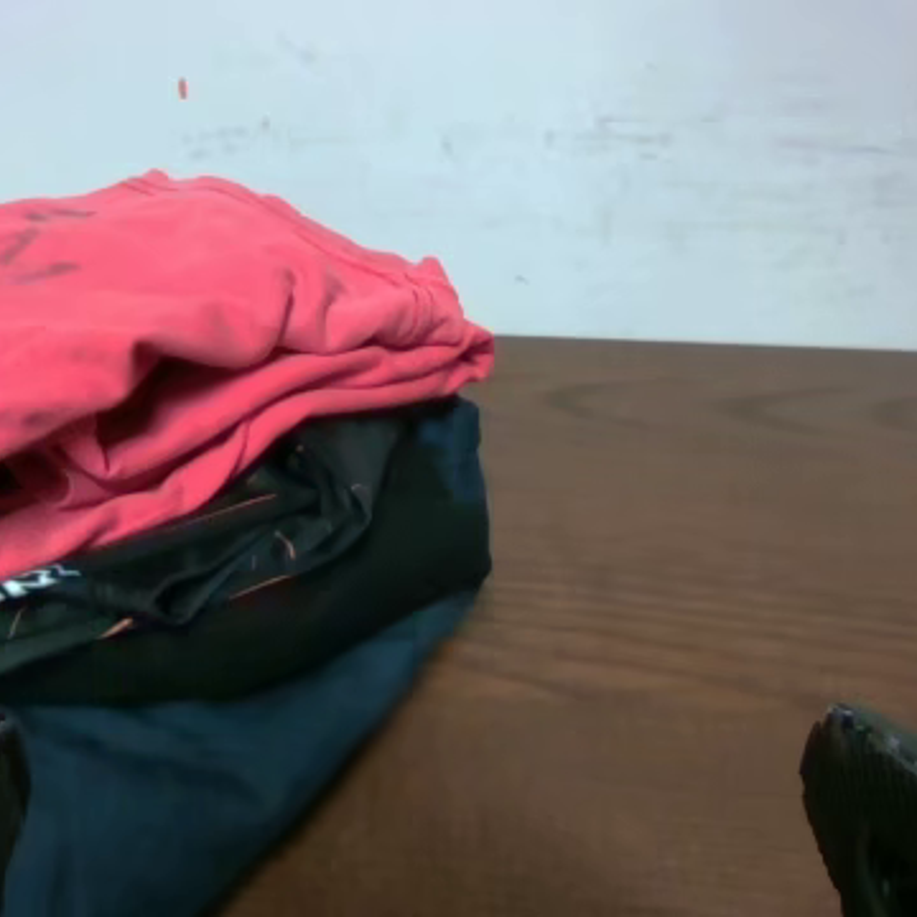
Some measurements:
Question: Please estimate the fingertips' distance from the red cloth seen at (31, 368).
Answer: 17cm

